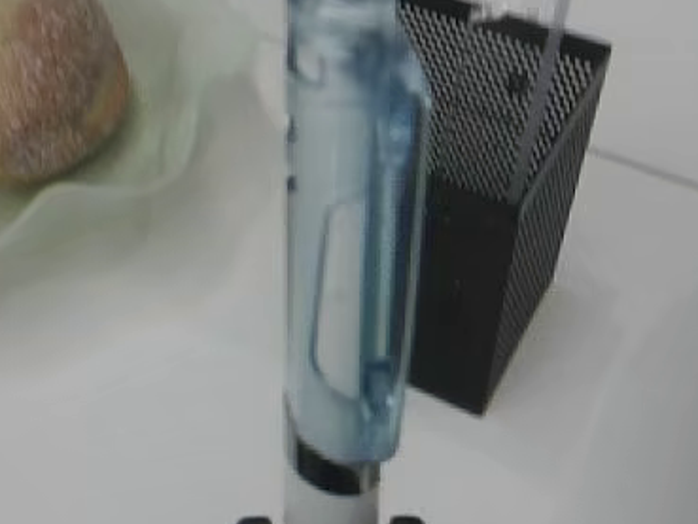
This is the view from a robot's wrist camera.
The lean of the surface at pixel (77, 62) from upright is 20 degrees.
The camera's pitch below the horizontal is 50 degrees.
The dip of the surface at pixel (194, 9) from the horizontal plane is 48 degrees.
